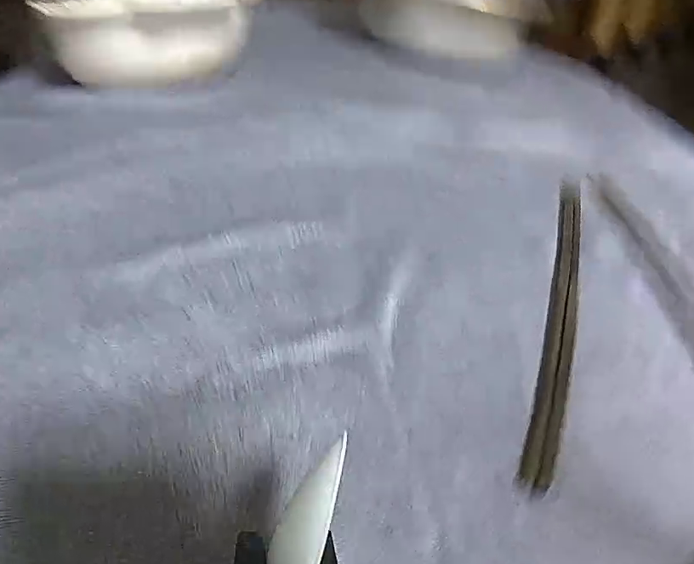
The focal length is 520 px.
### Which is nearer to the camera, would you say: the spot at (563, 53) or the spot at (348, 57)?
spot at (348, 57)

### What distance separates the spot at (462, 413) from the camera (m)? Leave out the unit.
0.191

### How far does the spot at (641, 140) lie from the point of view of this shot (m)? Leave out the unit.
0.519

